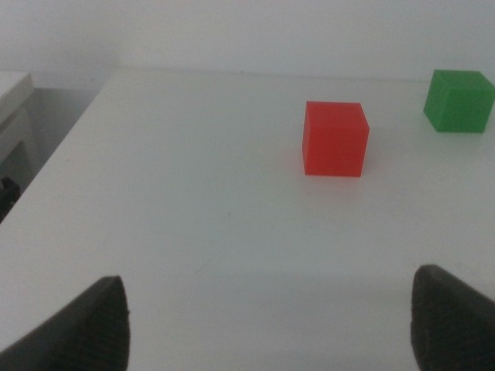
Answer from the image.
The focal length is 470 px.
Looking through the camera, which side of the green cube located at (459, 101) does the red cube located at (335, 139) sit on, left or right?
left
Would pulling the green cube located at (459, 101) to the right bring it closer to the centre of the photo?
no
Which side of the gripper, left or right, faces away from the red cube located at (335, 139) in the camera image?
left
